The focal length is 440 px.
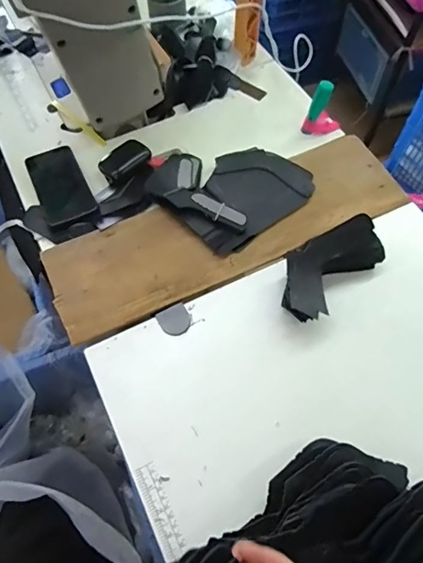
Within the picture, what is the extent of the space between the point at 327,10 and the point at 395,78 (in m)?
0.488

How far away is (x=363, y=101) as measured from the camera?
6.443ft

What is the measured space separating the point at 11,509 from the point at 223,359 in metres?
0.462

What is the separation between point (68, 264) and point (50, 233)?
76 mm

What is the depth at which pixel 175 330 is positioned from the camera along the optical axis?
0.603 m

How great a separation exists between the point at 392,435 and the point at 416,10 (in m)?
1.334

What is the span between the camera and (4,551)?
2.415ft

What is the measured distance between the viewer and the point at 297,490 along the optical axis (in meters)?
0.468

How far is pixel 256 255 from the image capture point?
65.0cm

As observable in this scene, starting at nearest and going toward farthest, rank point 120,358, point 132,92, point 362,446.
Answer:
point 362,446 < point 120,358 < point 132,92

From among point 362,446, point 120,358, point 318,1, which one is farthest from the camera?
point 318,1

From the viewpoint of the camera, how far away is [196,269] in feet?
2.078

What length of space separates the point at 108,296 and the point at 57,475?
0.399m

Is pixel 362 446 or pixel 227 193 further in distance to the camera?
pixel 227 193

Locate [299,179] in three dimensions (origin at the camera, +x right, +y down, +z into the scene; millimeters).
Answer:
(144, -166, 716)

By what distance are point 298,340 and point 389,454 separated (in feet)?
0.569

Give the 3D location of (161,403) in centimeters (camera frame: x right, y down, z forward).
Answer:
(-6.4, 15.6, 56.2)

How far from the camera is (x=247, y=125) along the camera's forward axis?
81.8 cm

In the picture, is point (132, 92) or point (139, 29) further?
point (132, 92)

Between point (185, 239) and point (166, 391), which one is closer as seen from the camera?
point (166, 391)

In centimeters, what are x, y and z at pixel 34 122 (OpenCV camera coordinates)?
(-33.5, -30.2, 83.2)

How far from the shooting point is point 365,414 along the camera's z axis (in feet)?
1.799

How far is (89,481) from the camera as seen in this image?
845mm
